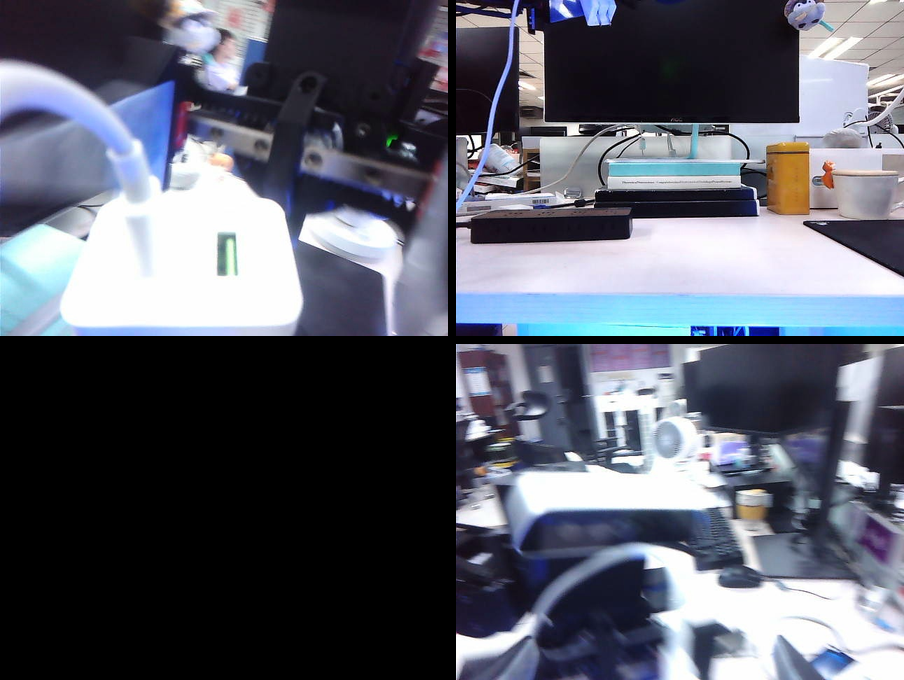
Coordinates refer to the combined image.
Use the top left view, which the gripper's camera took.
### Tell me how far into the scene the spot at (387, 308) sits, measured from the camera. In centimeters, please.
Roughly 58.8 cm.

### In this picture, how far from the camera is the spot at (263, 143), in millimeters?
124 mm from the camera.

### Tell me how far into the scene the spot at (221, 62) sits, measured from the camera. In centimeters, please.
Around 298.1 cm.

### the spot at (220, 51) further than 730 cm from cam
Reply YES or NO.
NO

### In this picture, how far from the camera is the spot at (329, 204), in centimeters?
Looks like 12.1 cm.

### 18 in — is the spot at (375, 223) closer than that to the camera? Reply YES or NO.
NO

